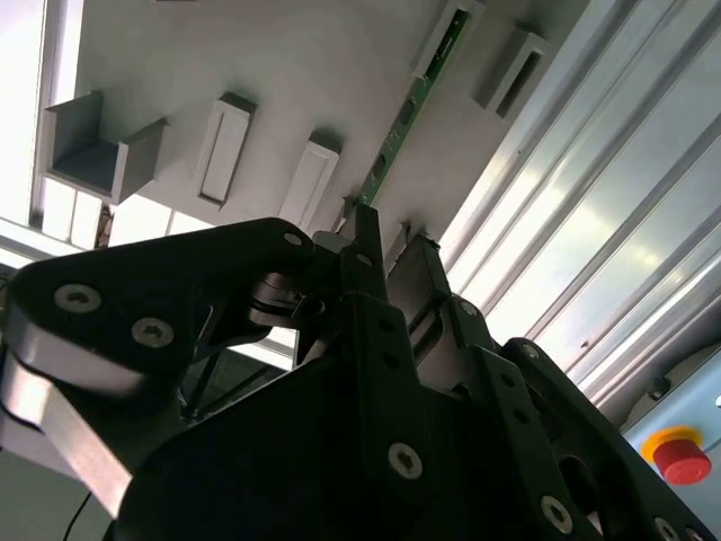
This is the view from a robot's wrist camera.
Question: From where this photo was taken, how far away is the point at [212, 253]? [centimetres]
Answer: Depth: 9.2 centimetres.

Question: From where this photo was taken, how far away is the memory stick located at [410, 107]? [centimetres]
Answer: Depth: 20.9 centimetres.

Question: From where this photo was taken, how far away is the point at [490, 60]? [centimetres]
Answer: Depth: 20.7 centimetres.

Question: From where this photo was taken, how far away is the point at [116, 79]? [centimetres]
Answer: Depth: 21.9 centimetres.

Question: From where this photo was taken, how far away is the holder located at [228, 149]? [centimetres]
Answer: Depth: 22.5 centimetres.

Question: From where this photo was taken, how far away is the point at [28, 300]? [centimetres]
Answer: Depth: 6.4 centimetres.

